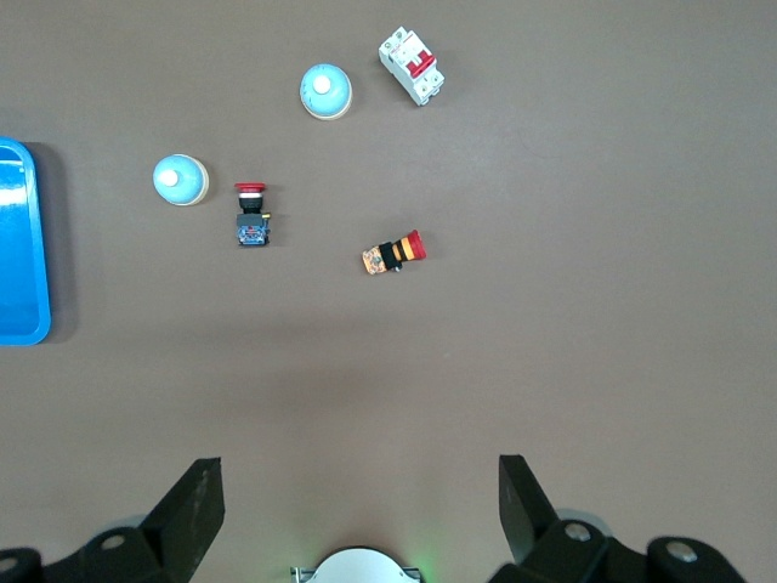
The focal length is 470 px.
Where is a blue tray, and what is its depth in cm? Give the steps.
Position in the image: (26, 312)
Edges: (25, 148), (25, 345)
Size in the image = 345 - 148 = 197 px
Real size: about 25.0 cm
Distance from the camera = focal length * real size / size in the image = 470 * 25.0 / 197 = 59.6 cm
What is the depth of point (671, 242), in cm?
61.3
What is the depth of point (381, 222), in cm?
61.3
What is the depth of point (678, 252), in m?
0.615
